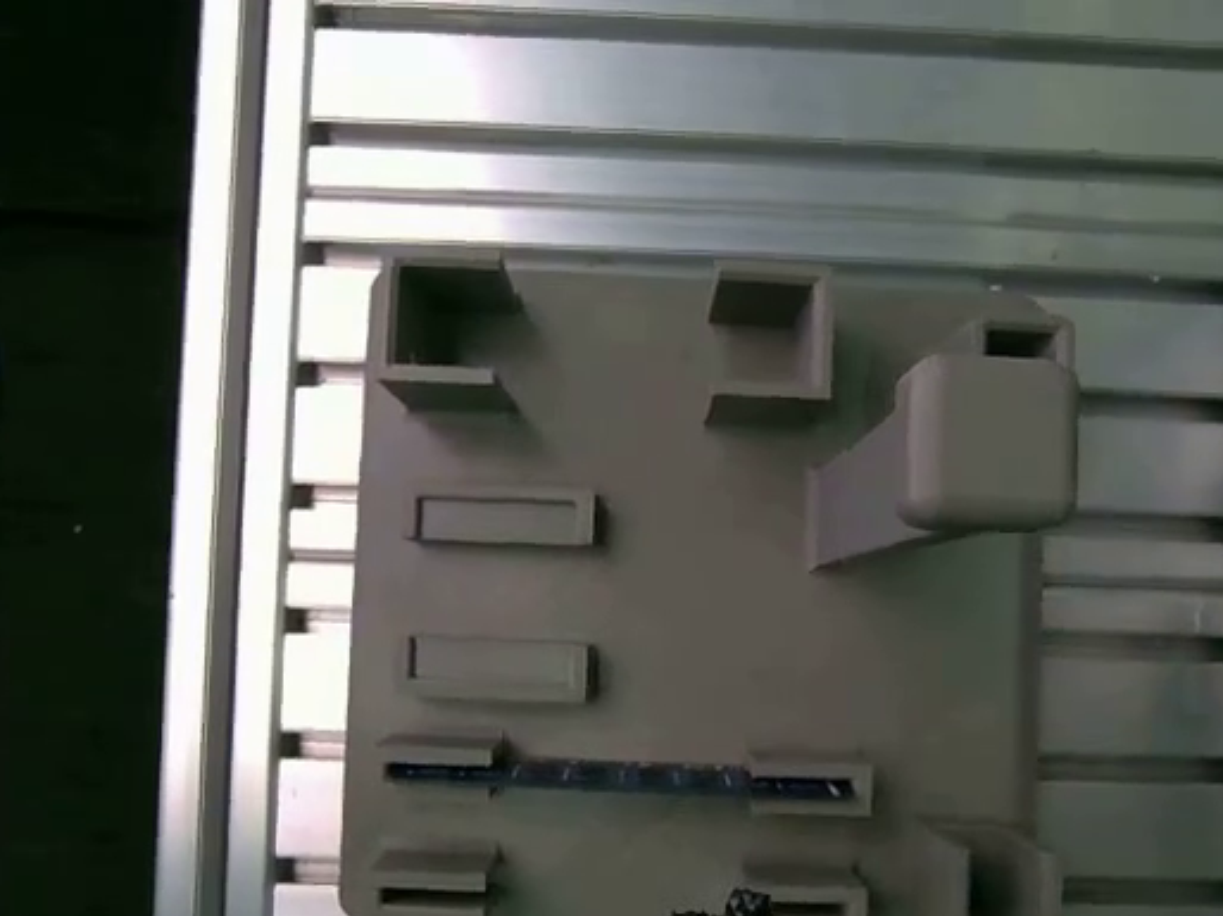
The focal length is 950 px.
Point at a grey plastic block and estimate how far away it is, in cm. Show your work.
Position in the image: (522, 517)
Opposite edges: (410, 513), (596, 518)
Size in the image = √((596 - 410)² + (518 - 513)²) = 186 px
Actual size ≈ 5.6 cm
Depth = focal length · actual size / size in the image = 950 · 5.6 / 186 = 28.6 cm
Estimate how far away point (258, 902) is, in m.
0.298
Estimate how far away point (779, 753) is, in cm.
28.8
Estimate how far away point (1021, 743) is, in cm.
29.9
